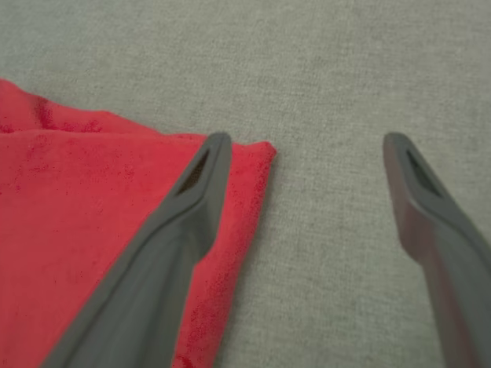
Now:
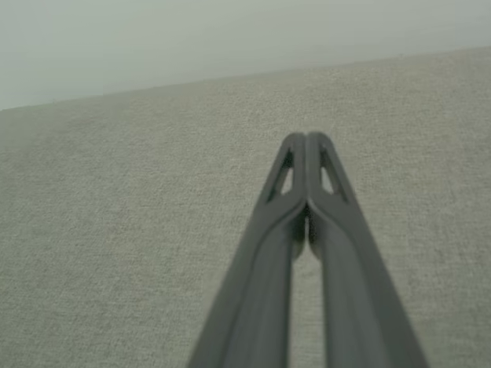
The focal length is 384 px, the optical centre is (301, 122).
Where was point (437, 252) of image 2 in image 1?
[472, 139]
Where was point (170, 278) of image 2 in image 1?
[195, 132]
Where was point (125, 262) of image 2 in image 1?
[148, 110]
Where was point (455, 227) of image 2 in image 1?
out of view
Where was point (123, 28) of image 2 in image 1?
out of view
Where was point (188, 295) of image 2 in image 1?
hidden
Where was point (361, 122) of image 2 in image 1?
out of view
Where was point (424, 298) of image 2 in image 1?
[451, 182]
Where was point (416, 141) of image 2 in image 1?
[466, 15]
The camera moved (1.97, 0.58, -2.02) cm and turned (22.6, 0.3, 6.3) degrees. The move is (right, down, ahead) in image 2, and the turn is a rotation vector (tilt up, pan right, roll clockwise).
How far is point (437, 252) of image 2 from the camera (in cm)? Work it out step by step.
Same point in image 1: (472, 139)
Lens distortion: small
Corrected for the turn = (472, 139) rotated by (-22.6, -0.3, -6.3) degrees = (495, 280)
Shift in x = 495 - 437 = 58 px
Pixels from centre = 495 - 301 = 194 px
Depth = (focal length * move right - pixels from centre * move ahead) / shift = (384 * 1.97 - 194 * (-2.02)) / 58 = (756.48 - (-391.88)) / 58 = 1148.36 / 58 = 19.8 cm
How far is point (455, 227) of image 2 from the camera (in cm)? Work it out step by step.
Same point in image 1: out of view, so can't triangulate
Depth by eye: about 21.3 cm
